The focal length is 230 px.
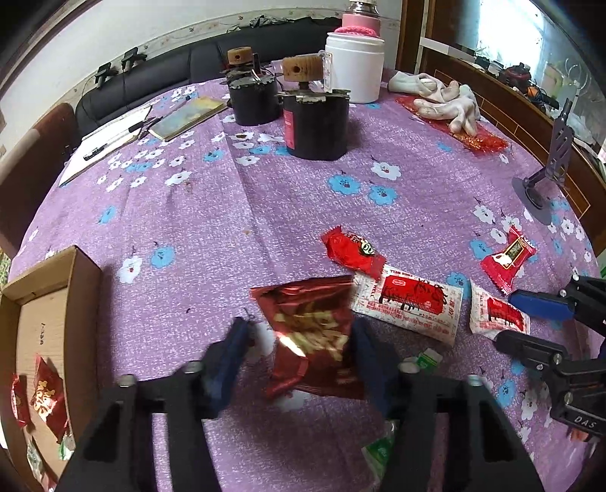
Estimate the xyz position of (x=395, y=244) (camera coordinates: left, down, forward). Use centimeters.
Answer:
(-6.5, -1.1, 14.9)

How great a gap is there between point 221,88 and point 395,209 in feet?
1.228

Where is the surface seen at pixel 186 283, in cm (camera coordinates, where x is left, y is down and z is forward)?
(7.3, 1.4, 13.7)

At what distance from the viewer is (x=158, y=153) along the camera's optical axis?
226 millimetres

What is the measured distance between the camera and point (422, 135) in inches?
7.56

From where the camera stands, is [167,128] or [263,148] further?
[167,128]

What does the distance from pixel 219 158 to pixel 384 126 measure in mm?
172

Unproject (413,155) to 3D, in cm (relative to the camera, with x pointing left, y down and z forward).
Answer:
(-11.3, -10.5, 19.5)

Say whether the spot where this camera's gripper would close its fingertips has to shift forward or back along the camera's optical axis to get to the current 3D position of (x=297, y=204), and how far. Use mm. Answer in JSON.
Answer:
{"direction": "forward", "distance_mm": 36}

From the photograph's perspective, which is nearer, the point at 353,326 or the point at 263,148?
the point at 353,326

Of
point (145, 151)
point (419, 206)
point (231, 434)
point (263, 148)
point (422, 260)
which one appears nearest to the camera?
point (231, 434)

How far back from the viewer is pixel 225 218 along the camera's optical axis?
0.160m

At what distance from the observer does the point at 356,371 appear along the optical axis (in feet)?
0.323

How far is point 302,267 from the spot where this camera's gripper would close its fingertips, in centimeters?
3.3

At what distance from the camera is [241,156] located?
195 mm

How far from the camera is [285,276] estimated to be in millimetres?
138

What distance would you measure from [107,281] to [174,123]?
24.2 centimetres

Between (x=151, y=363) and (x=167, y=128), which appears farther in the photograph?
(x=167, y=128)

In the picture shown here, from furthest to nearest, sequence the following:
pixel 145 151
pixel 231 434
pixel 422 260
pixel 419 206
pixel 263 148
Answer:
pixel 145 151, pixel 263 148, pixel 419 206, pixel 422 260, pixel 231 434

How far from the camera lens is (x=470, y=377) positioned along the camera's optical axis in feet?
0.202

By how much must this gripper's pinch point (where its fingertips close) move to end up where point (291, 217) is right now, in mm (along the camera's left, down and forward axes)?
(5, -65, 30)

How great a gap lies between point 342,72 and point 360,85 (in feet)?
0.104

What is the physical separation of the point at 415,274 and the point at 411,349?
0.049 m

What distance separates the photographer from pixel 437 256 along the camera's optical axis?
0.470 ft

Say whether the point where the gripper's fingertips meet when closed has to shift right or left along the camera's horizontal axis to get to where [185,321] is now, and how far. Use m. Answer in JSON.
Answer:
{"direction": "left", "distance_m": 0.068}

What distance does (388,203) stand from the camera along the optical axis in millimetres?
167

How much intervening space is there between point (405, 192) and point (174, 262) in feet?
0.609
